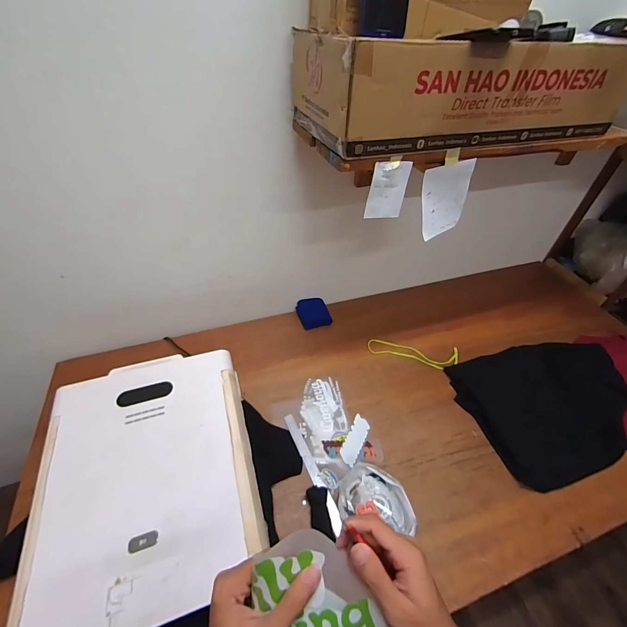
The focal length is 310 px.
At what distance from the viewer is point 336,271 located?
3.955 feet

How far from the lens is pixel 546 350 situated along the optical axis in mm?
1013

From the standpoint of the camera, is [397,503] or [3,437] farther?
[3,437]

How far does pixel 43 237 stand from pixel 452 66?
99.4cm

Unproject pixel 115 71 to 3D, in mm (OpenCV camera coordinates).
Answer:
(-476, -580, 754)

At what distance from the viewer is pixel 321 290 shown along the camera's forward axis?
1.231 metres

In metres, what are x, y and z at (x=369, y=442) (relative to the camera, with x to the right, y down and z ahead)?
(0.156, 0.359, 0.873)

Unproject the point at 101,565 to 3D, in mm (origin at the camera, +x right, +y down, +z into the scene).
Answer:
(-357, 423, 529)

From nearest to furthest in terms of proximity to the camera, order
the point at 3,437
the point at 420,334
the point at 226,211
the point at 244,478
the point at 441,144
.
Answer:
the point at 441,144, the point at 244,478, the point at 226,211, the point at 420,334, the point at 3,437

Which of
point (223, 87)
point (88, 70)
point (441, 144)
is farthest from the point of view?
point (223, 87)

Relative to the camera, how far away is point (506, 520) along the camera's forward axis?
2.472ft

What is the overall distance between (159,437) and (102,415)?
143 millimetres

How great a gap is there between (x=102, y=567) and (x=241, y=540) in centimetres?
22.9

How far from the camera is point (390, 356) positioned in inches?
42.53

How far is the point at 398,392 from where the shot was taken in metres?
0.989

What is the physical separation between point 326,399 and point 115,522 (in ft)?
1.863

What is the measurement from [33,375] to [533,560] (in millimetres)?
1981

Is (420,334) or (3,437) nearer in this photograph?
(420,334)

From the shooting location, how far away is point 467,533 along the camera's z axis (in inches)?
28.96

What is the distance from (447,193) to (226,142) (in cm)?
69.7

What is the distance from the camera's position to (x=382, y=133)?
0.521 metres

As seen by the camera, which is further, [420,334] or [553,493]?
[420,334]

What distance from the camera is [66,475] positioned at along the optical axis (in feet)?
2.007
